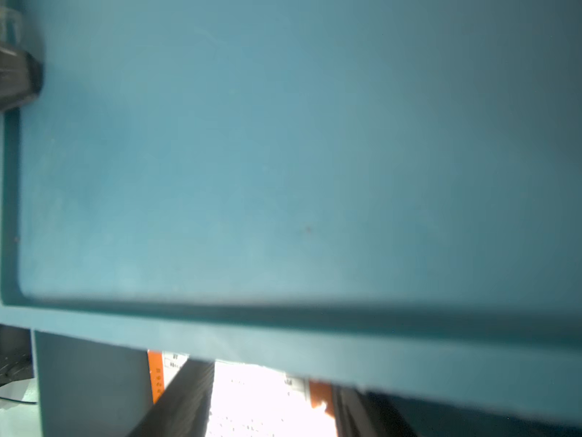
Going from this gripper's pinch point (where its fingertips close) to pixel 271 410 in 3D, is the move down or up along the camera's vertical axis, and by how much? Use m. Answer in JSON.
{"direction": "down", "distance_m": 0.028}

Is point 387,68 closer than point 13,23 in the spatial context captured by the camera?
Yes

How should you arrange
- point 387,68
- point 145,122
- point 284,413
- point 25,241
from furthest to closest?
point 284,413 → point 25,241 → point 145,122 → point 387,68

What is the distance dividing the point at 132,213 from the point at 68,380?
105 mm

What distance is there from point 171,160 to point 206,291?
0.095 feet

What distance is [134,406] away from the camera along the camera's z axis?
0.13 metres

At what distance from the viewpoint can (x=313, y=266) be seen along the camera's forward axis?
0.134ft

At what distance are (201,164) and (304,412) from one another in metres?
0.10

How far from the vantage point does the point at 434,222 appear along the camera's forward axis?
35 mm

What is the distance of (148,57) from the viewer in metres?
0.06

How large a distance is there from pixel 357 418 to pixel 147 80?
10.7 centimetres

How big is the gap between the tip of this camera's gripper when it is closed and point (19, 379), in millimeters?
428

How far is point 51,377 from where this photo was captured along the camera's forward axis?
0.10 meters

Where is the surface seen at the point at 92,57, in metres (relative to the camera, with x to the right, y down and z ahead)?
(-0.063, -0.048, 0.072)

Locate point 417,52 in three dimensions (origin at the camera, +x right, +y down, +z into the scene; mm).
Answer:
(19, -23, 38)

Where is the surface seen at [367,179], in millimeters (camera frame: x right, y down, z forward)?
(12, -6, 39)

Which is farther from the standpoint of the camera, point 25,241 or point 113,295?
point 25,241

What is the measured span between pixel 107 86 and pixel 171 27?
1.06 inches

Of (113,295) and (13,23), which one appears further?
(13,23)

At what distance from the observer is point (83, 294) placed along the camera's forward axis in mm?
66

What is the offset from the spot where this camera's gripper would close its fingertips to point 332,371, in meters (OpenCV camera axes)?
(0.014, -0.028, -0.057)

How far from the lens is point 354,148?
4.0cm

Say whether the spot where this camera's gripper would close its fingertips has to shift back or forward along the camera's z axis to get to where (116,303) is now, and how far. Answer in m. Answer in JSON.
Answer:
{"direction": "back", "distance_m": 0.036}

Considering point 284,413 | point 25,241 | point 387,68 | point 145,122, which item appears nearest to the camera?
point 387,68

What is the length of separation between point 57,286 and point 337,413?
101 millimetres

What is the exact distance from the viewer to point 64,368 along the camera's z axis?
104 mm

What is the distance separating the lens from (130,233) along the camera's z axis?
2.29 inches
